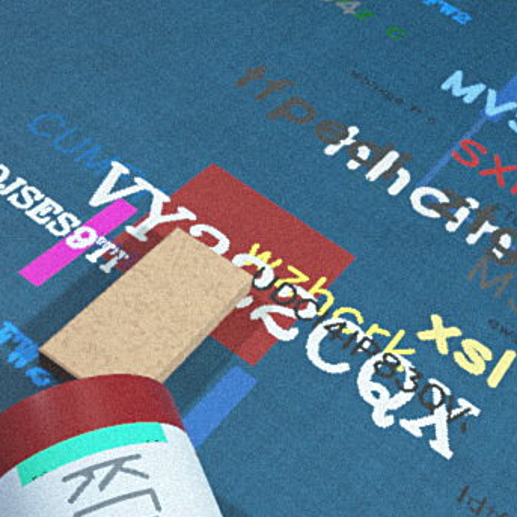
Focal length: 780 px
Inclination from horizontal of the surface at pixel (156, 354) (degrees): 0
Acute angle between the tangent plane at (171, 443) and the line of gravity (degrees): 48
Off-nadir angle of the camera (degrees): 42
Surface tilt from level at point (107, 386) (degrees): 16
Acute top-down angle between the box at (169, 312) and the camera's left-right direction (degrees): 56
